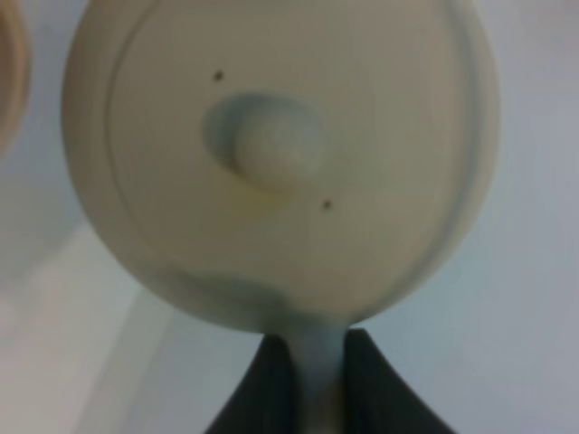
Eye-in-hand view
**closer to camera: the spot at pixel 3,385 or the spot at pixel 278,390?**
The spot at pixel 278,390.

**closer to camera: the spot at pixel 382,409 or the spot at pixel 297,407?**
The spot at pixel 382,409.

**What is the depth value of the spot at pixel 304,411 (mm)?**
106 millimetres.

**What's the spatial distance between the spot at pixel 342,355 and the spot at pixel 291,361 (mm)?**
10 millimetres.

